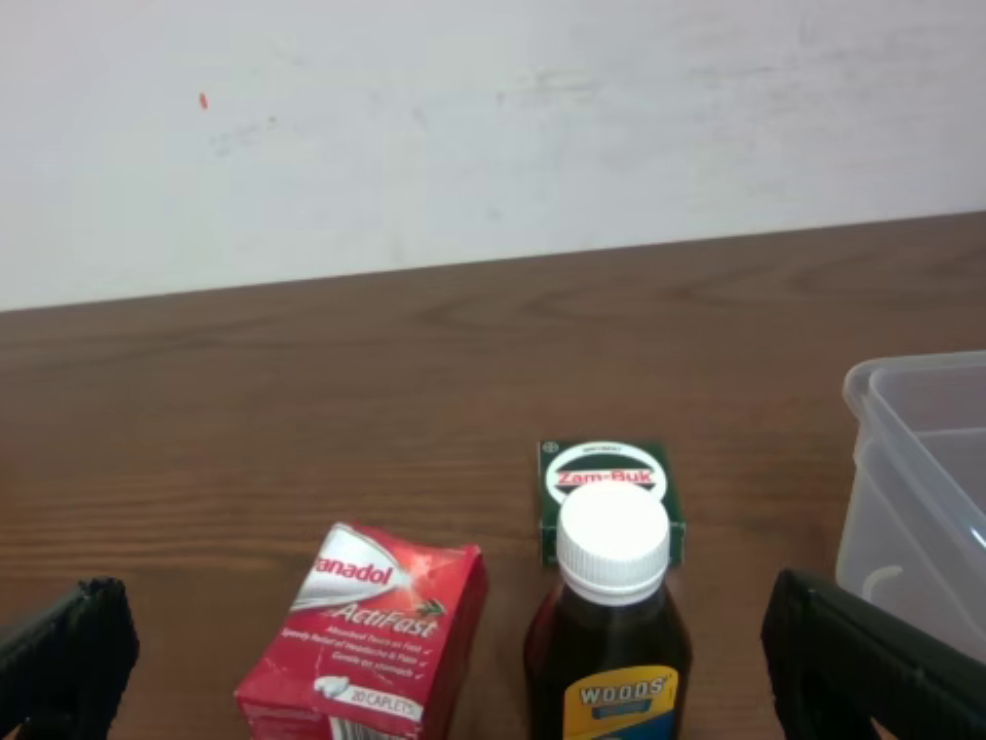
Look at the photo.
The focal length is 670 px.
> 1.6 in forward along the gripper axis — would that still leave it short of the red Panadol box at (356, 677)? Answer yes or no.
Yes
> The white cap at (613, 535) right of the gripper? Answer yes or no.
Yes
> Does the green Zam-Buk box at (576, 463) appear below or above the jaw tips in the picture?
In the picture, the green Zam-Buk box at (576, 463) is above the jaw tips.
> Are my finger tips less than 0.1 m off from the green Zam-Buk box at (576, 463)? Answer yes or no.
No
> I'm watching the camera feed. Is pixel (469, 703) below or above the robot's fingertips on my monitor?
In the photo, pixel (469, 703) is below the robot's fingertips.
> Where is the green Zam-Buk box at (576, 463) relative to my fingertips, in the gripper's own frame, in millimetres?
It's 71 mm right, 113 mm down and 204 mm forward in the gripper's frame.
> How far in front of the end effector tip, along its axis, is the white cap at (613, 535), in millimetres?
Around 70 mm to go.
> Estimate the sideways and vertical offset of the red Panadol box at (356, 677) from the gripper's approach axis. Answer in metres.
To line the gripper up with the red Panadol box at (356, 677) in its own frame, it should move 0.026 m left and 0.128 m down.
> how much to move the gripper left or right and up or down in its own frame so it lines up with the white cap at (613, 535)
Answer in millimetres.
To center the white cap at (613, 535) on the tool axis, the gripper moves 49 mm right and 45 mm down.
